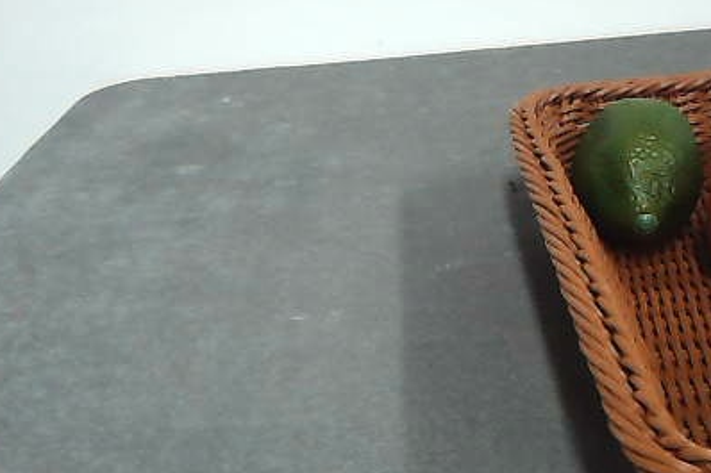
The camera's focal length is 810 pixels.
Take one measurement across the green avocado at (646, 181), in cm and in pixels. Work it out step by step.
Physical size ~ 6.9 cm
Edges: (605, 108), (676, 234)
Size in pixels = sqrt((676 - 605)**2 + (234 - 108)**2) = 145 px
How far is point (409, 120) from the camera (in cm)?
57.8
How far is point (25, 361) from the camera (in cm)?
36.5
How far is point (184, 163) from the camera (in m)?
0.548
